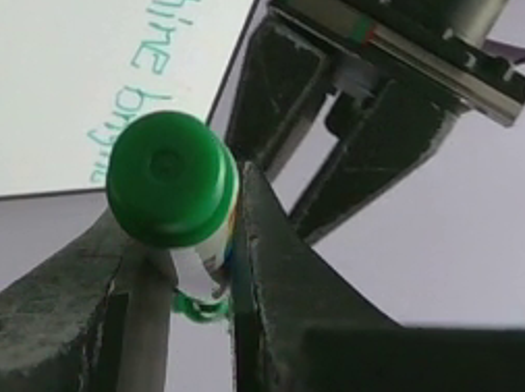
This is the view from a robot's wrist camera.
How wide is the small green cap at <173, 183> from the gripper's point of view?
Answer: 0.7 inches
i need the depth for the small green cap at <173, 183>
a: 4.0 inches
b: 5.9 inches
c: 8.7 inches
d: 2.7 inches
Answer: a
